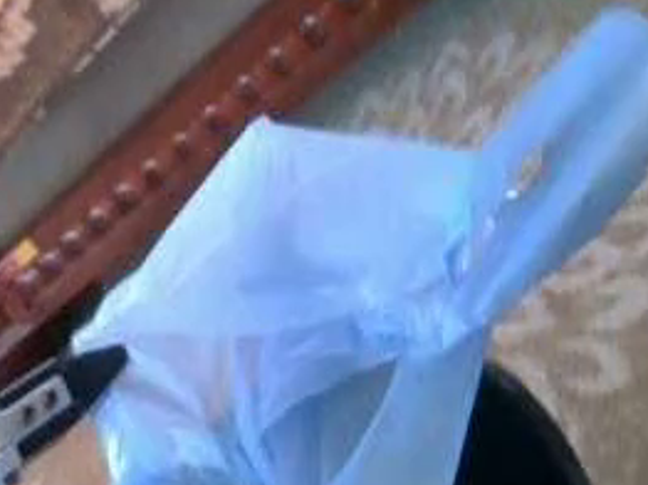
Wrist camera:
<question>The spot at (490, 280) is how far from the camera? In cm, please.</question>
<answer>Around 25.0 centimeters.</answer>
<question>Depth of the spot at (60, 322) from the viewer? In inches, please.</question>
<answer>Around 41.1 inches.</answer>
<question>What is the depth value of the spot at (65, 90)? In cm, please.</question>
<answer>Around 73.1 centimeters.</answer>
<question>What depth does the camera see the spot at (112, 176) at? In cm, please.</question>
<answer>Around 84.8 centimeters.</answer>
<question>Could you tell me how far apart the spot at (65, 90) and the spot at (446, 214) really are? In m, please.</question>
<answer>Around 0.562 meters.</answer>
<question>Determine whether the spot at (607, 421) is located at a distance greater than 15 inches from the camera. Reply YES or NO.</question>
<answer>YES.</answer>
